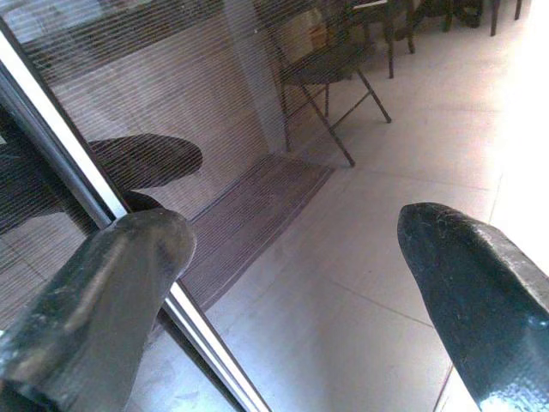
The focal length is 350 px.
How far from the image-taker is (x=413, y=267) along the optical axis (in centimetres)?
9.4

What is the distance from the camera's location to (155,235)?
0.083 m

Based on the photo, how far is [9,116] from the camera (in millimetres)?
81

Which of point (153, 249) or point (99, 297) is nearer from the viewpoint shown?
point (99, 297)

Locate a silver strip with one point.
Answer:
[94, 179]

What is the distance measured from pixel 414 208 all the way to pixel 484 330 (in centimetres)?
3.6

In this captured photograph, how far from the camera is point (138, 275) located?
0.230 feet

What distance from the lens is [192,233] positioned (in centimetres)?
10.3

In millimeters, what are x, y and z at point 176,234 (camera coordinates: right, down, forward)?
(-27, 9, 93)

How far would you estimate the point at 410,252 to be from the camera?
0.094m

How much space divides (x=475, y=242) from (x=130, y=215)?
0.254ft

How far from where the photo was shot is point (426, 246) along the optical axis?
3.31 inches

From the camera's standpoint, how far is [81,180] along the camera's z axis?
92mm

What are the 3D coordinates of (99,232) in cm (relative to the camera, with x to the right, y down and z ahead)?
(-3.8, 0.6, 7.4)
